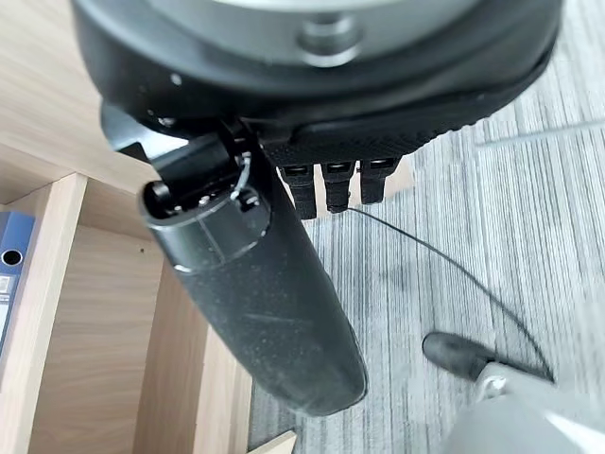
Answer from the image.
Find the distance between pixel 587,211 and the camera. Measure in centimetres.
48.7
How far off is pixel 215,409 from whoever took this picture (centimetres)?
60.9
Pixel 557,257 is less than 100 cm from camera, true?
yes
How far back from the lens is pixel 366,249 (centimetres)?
67.6
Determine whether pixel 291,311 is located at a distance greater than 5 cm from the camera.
yes
